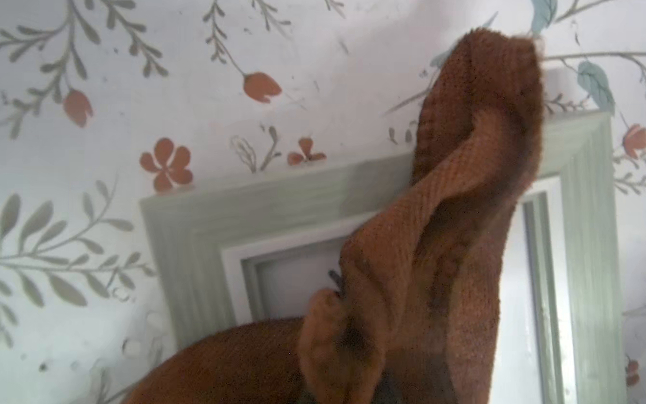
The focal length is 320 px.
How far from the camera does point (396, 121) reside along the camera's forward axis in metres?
0.112

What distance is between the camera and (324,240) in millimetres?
111

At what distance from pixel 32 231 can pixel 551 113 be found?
184 mm

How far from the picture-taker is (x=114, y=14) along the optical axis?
0.106 metres

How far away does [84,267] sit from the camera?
0.120m

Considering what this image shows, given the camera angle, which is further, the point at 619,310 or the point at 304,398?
the point at 619,310

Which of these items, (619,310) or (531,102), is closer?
(531,102)

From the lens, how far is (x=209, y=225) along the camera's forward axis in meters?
0.103

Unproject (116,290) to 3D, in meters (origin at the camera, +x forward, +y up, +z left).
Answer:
(0.121, -0.027, 0.069)

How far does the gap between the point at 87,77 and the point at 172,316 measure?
0.248 feet

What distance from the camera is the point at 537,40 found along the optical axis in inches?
4.23

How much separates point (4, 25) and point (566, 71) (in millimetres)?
189

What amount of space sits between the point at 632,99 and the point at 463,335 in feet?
0.357

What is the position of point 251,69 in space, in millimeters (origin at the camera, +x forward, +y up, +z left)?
(109, 42, 24)

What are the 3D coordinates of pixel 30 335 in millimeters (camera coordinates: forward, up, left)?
(123, -41, 96)

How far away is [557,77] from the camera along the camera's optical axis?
0.360ft

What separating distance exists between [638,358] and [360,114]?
0.504 ft

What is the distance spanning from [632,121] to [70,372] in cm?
22.3

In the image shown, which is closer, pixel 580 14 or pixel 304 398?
pixel 304 398

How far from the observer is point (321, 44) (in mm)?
108

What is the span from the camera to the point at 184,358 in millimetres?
105
